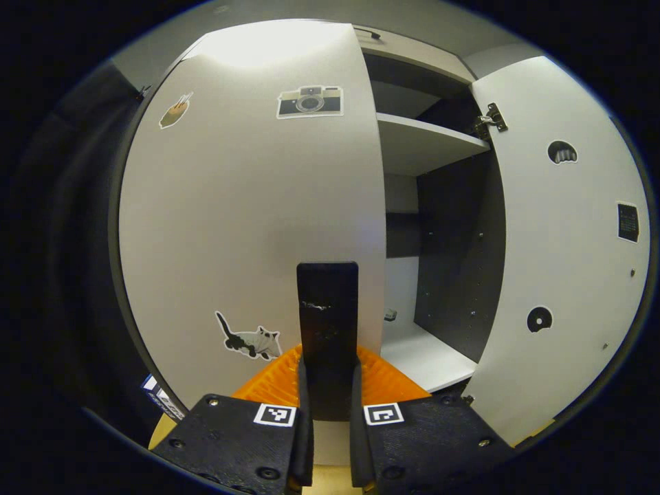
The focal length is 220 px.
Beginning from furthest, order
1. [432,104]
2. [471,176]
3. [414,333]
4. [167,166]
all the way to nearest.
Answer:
[414,333] → [432,104] → [471,176] → [167,166]

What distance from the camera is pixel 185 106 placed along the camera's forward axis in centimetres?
12.5

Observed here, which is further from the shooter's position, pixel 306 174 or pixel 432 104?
pixel 432 104

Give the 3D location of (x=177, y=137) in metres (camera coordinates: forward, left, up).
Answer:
(0.129, 0.128, 0.105)

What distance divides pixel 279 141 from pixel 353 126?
52mm

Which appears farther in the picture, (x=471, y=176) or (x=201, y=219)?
(x=471, y=176)

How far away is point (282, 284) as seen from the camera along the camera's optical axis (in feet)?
0.461

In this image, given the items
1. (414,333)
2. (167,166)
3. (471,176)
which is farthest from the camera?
(414,333)

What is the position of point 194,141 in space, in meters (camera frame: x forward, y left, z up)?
(0.130, 0.107, 0.096)

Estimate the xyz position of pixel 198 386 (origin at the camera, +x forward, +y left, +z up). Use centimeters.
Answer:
(15.7, 14.0, -16.8)

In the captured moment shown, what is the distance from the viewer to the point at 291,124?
130 mm

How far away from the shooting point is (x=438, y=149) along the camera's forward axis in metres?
0.308

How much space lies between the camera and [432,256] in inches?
18.45

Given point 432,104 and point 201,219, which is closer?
point 201,219

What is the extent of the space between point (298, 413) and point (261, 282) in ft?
0.321

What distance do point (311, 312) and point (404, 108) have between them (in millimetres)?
538

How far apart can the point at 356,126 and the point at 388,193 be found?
0.396 metres

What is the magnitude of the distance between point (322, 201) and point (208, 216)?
8.1 centimetres

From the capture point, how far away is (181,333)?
0.149m

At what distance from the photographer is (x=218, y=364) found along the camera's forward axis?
6.01 inches

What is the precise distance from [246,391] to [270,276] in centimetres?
8.4

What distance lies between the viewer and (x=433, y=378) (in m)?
0.293

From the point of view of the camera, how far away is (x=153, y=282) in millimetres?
143
